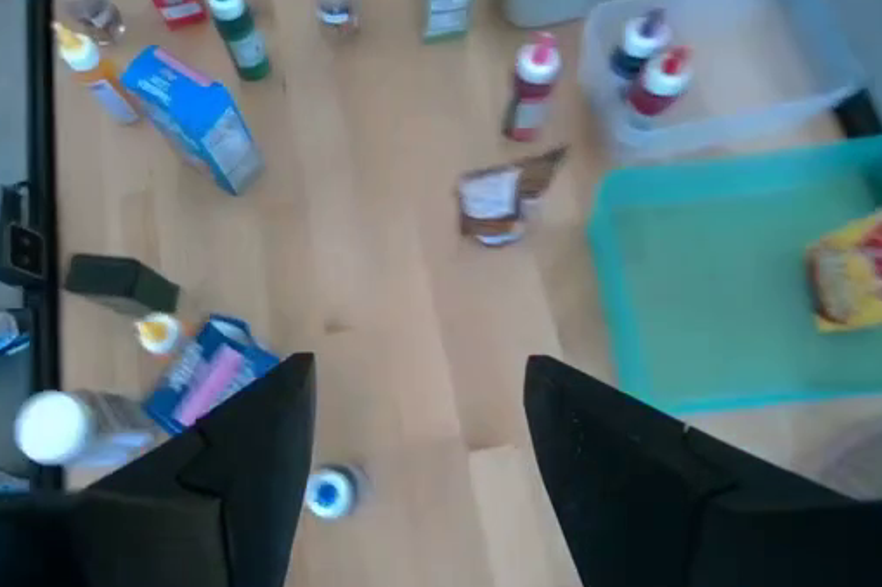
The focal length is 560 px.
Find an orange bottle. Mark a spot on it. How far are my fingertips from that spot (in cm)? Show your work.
Where the fingertips would meet: at (428, 380), depth ~ 10.9 cm
Orange bottle: at (96, 71), depth ~ 47.7 cm
Forward = object depth - fingertip depth = 47.7 - 10.9 = 36.8 cm
Right of the fingertips ~ -24.7 cm
Down from the fingertips ~ -20.0 cm
Distance = sqrt(forward**2 + right**2 + down**2) = sqrt(36.8**2 + (-24.7)**2 + (-20.0)**2) = 48.6 cm
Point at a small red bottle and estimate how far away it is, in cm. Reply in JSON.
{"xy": [539, 56], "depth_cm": 42.1}
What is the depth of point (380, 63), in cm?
54.8
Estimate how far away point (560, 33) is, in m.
0.54
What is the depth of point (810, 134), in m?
0.49
